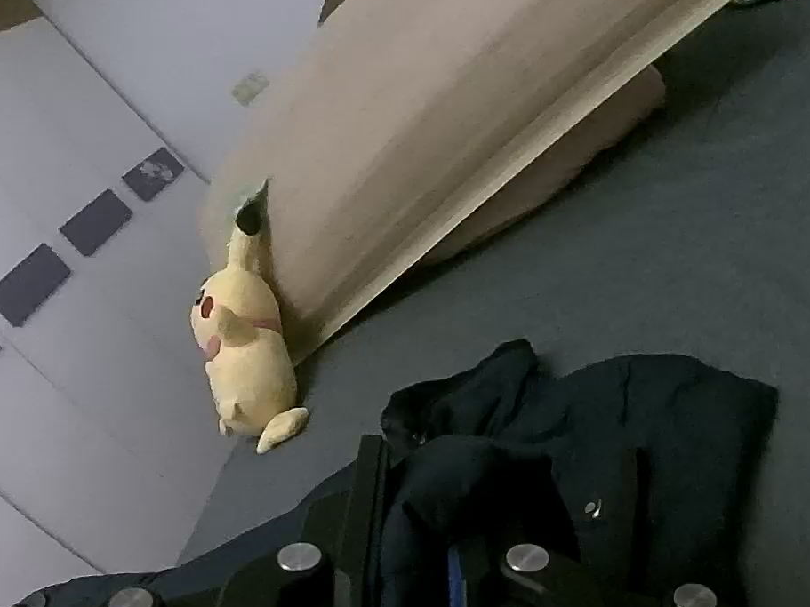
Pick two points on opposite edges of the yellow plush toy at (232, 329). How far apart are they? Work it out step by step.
True span ≈ 15.4 cm
Endpoints: (195, 337), (279, 319)
Apparent span = √((279 − 195)² + (337 − 319)²) = 86 px
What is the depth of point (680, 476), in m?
0.295
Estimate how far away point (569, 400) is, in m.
0.422
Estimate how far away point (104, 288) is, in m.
1.785
